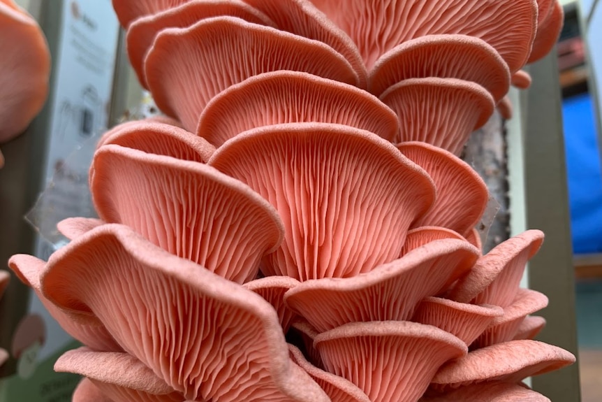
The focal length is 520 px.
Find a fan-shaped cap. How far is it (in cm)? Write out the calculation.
Pixel: (330, 194)
Edge pixels: (219, 148), (406, 228)
Apparent size = sqrt((406 - 219)**2 + (228 - 148)**2) = 203 px
Real size ~ 5.6 cm
Distance from the camera = focal length * real size / apparent size = 520 * 5.6 / 203 = 14.3 cm
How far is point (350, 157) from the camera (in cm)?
13.8
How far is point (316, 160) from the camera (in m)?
0.139
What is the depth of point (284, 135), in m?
0.133
